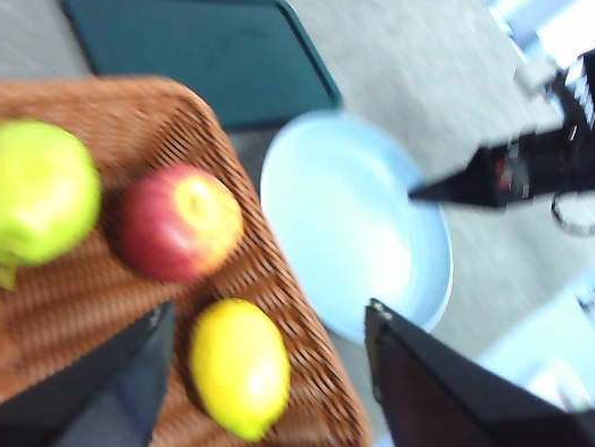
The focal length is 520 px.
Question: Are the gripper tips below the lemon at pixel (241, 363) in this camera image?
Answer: Nope.

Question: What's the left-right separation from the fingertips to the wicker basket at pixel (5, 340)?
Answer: 0.139 m to the left.

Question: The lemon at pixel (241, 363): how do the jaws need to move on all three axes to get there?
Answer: 0.017 m to the left, 0.114 m down, 0.135 m forward.

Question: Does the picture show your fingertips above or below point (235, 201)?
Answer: Below.

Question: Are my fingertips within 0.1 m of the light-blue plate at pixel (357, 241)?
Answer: Nope.

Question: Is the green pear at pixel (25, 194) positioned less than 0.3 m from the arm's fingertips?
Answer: Yep.

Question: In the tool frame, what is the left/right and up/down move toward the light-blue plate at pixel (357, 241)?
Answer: 0.082 m to the right, 0.125 m down.

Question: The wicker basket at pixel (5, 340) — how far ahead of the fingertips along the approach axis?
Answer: 0.117 m.

